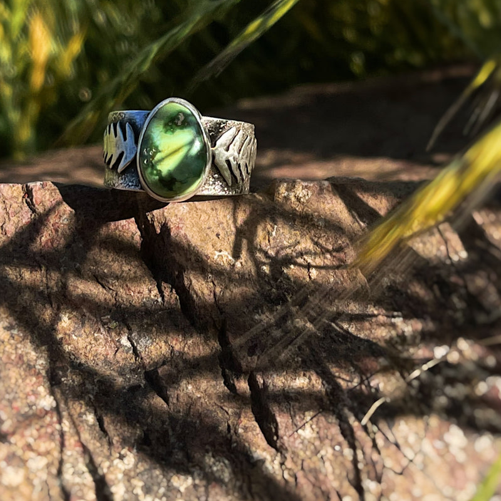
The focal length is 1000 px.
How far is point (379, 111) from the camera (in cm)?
20.0
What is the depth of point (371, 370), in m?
0.144
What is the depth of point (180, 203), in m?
0.151
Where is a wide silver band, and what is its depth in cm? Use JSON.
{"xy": [219, 144], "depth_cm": 15.1}
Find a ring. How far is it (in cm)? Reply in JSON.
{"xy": [178, 152], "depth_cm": 14.6}
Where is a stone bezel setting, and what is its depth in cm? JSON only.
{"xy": [206, 147], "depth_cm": 14.8}
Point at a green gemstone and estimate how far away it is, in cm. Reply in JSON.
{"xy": [172, 152], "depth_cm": 14.6}
